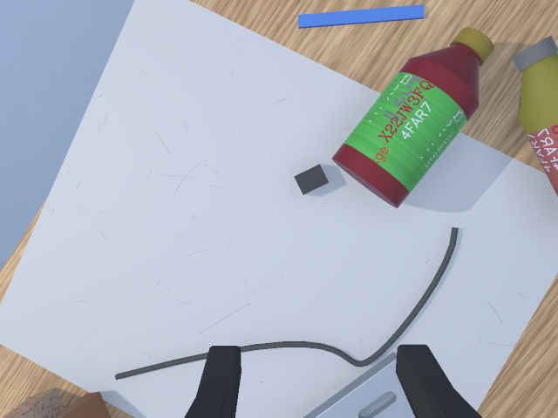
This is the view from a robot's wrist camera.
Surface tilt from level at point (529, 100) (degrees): 73
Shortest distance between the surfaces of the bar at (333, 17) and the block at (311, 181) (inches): 4.8
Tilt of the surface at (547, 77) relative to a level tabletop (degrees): 38
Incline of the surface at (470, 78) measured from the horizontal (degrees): 43
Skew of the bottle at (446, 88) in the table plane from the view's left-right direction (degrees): 52
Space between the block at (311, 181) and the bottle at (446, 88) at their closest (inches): 0.5
